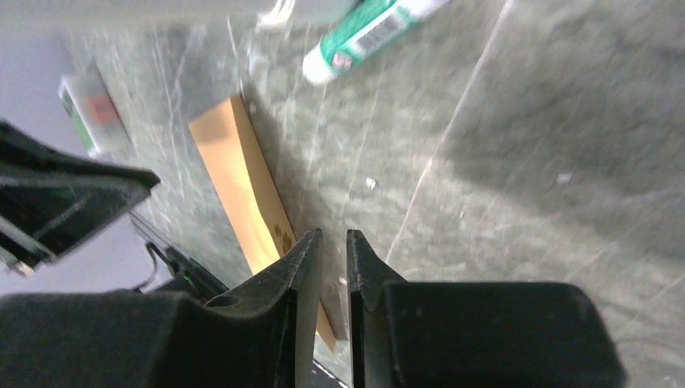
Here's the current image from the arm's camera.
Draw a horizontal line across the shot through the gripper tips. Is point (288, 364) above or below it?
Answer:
Below.
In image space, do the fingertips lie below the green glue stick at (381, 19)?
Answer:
Yes.
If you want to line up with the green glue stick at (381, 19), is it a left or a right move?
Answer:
Right.
